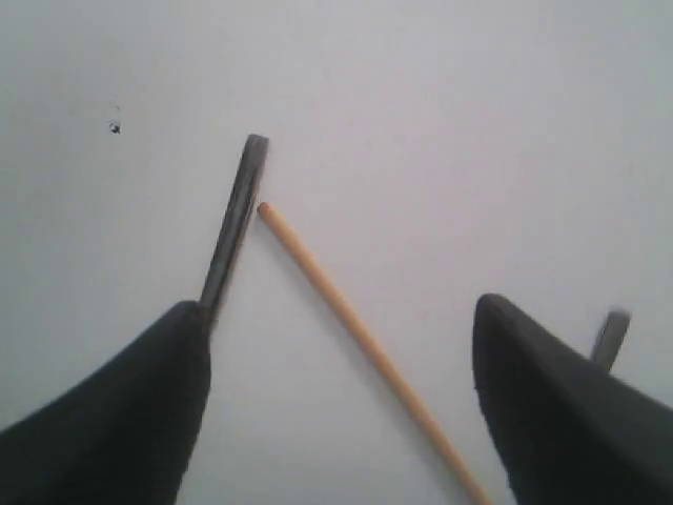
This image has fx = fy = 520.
### What direction, left or right, puts the gripper in line with the wooden chopstick at (358,327)? Tell me briefly.
The wooden chopstick at (358,327)? right.

### how far away is the wooden chopstick at (358,327) from the camera in this shot
Tell me briefly.
25.1 centimetres or so.

